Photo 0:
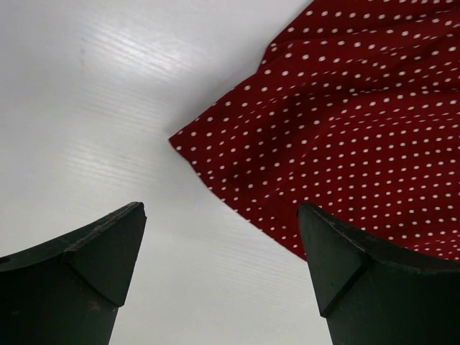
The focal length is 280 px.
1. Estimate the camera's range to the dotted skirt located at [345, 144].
~26.0 cm
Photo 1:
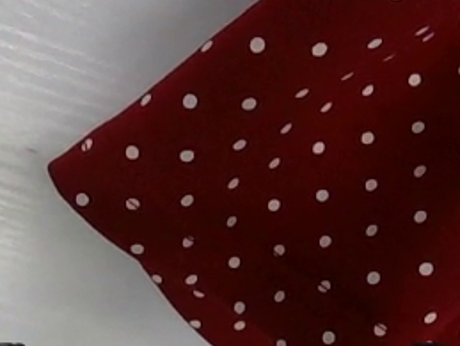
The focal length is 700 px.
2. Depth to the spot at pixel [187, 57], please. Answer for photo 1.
~16.4 cm
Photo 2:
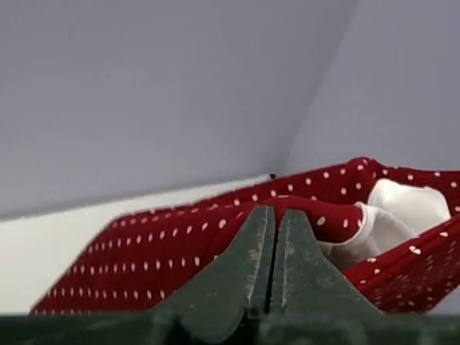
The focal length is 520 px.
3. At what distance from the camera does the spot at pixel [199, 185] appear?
~107.2 cm
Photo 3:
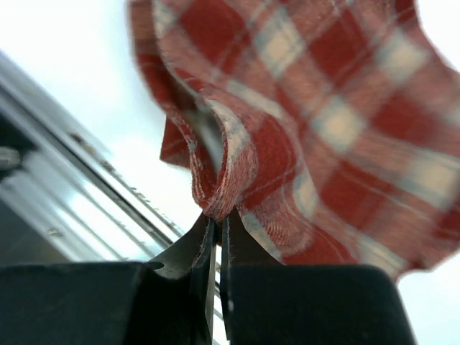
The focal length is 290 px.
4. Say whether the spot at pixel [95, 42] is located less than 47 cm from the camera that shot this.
yes
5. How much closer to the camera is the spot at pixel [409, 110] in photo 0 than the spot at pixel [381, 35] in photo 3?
6.6 cm
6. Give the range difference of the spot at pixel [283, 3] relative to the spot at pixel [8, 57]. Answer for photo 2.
~17.7 cm
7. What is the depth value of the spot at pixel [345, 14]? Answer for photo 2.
~97.6 cm
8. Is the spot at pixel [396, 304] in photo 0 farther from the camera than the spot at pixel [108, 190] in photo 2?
no
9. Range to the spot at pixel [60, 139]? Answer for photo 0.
~23.2 cm
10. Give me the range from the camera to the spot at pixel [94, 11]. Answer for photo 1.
~17.1 cm
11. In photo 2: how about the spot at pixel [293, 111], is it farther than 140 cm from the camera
no
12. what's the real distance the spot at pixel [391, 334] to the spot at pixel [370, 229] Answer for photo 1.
~2.9 cm
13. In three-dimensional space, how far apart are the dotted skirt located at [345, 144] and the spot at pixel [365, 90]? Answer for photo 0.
~5.0 cm
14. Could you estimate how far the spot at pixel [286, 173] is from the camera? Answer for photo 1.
~17.7 cm
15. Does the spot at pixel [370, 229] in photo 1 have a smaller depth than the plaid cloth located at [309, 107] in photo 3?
yes
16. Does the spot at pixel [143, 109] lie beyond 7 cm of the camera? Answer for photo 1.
yes
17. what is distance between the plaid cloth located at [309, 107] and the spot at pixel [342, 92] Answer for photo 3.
~4.2 cm
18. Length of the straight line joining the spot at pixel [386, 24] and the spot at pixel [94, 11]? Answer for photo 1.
~6.7 cm
